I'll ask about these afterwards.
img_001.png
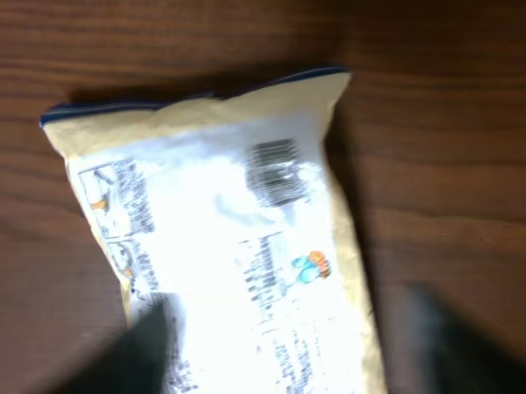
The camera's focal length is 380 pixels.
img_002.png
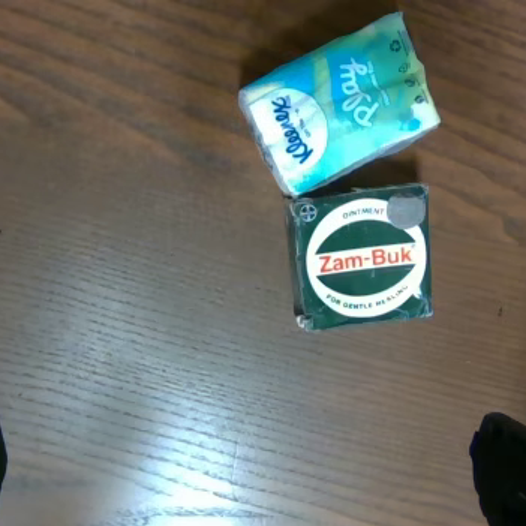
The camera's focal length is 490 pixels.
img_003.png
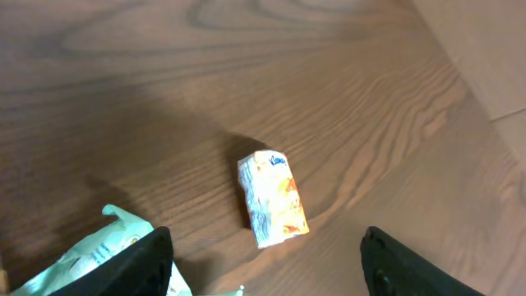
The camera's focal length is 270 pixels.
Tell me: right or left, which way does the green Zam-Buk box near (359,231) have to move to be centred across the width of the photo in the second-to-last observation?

left

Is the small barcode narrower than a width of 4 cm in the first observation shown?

yep

